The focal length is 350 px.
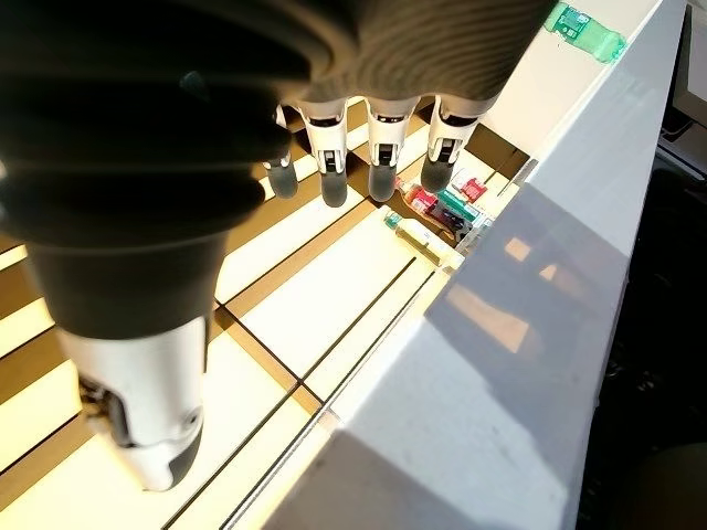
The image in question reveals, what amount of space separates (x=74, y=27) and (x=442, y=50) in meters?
0.069

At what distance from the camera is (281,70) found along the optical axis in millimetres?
61

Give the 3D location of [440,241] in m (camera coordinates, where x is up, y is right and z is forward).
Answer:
(0.089, 0.227, 0.766)

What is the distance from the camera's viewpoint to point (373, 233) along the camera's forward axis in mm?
824

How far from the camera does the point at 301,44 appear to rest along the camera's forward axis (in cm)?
6.0

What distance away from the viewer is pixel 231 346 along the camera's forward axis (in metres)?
0.638

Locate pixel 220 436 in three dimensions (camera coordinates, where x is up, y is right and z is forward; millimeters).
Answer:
(-242, -182, 546)

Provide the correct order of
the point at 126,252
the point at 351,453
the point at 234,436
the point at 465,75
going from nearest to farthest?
the point at 126,252, the point at 465,75, the point at 351,453, the point at 234,436

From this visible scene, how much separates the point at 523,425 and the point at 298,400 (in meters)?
0.502

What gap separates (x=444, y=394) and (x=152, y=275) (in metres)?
0.115

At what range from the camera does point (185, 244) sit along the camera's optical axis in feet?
0.204

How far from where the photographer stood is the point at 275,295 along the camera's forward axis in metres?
0.701

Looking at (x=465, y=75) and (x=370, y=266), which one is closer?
(x=465, y=75)

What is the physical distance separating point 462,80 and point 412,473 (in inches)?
4.69

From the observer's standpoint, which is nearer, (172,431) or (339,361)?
(172,431)

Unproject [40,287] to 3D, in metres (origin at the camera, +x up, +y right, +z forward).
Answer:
(-0.001, -0.053, 0.063)

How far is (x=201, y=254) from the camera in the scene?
6.6 centimetres

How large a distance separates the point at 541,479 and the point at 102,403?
150mm

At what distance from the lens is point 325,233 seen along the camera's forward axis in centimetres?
79.8

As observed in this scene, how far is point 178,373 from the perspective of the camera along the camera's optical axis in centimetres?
7.8

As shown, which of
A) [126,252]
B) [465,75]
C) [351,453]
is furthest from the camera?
[351,453]

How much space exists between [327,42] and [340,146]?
0.325 ft

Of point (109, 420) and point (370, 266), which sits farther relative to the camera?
point (370, 266)
